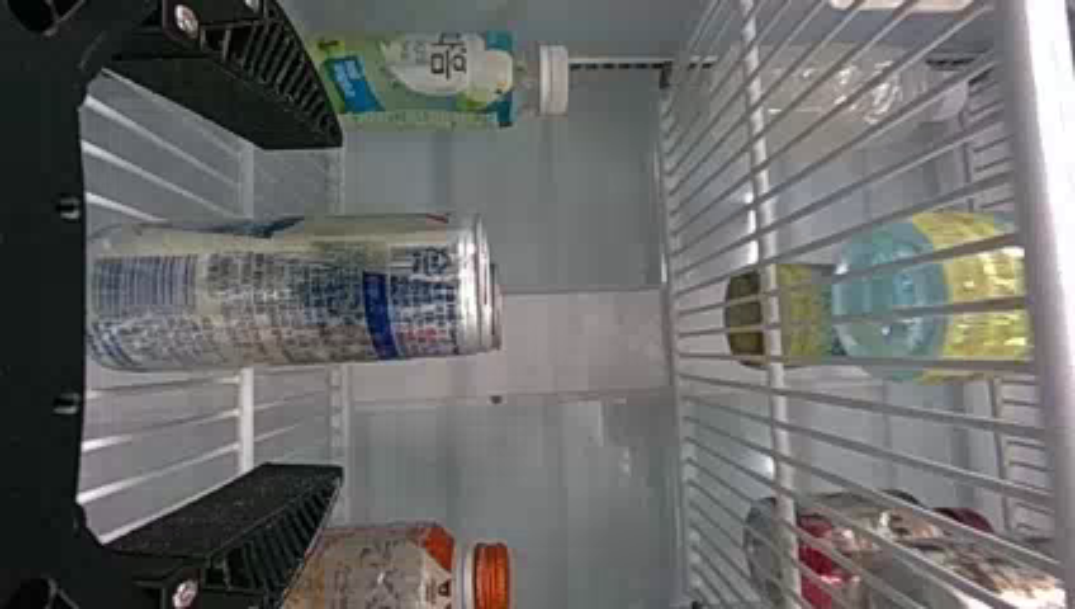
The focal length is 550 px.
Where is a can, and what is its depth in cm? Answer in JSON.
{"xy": [353, 288], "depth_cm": 17.9}
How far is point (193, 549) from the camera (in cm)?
10.9
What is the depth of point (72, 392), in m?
0.081
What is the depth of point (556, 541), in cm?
46.2
